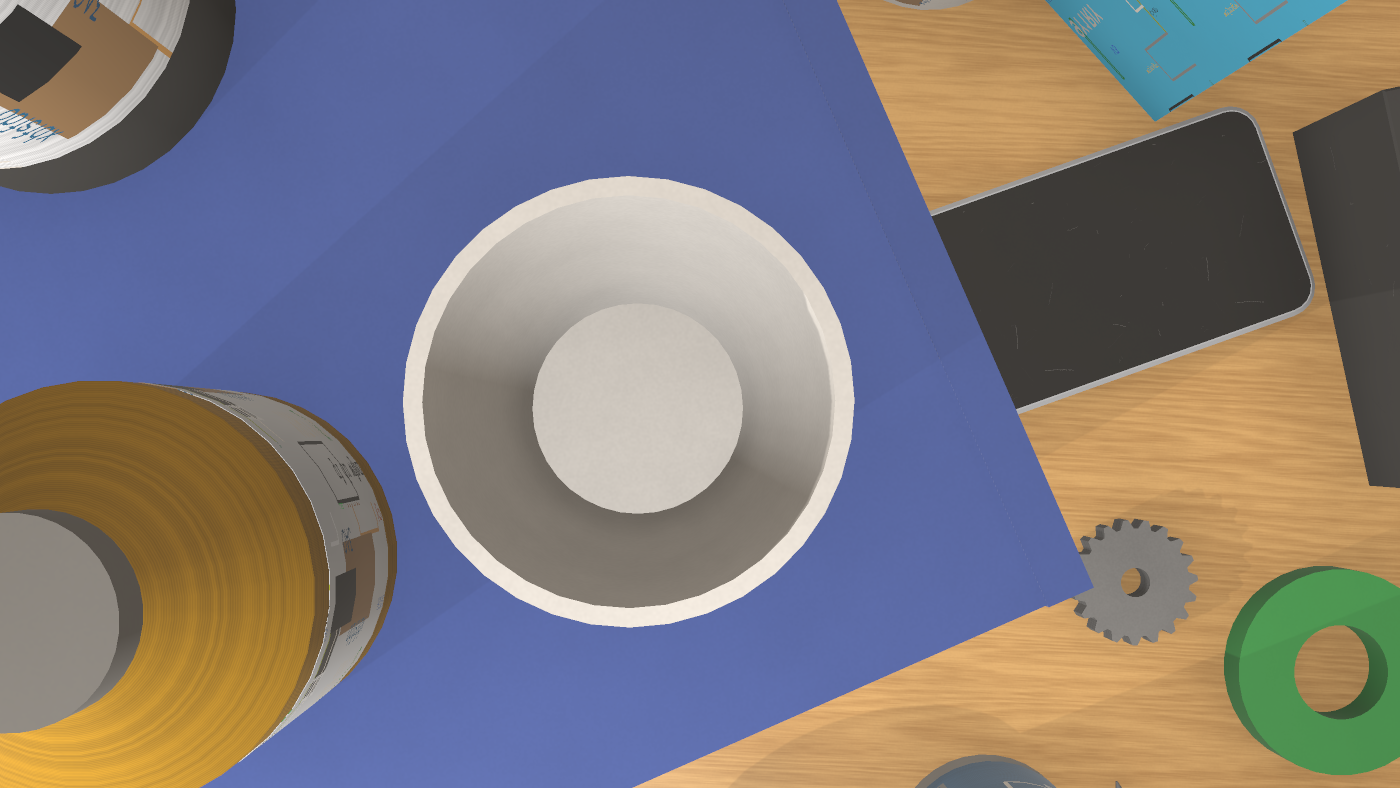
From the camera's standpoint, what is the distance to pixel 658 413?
0.43 metres

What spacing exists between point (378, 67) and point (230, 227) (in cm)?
4.5

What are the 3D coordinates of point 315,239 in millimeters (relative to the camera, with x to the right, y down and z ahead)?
(-79, -32, 430)

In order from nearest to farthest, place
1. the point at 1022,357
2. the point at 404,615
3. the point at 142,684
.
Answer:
the point at 142,684 < the point at 404,615 < the point at 1022,357

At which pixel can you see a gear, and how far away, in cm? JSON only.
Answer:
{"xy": [1153, 590], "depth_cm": 71.2}

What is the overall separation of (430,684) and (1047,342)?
347 mm

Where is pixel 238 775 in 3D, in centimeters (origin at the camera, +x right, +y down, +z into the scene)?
(-9.5, 7.8, 42.8)

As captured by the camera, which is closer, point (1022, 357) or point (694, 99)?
point (694, 99)

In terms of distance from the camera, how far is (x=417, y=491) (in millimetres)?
430

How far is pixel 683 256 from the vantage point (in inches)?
14.47

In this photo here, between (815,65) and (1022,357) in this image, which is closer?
(815,65)

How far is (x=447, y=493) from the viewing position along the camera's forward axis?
325 mm

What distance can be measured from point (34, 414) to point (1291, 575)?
0.51m

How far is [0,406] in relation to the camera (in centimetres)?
32.7

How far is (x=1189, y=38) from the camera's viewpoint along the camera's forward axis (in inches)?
25.08

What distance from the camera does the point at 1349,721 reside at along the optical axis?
0.71 m

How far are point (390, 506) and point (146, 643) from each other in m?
0.13

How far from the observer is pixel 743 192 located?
43.2cm
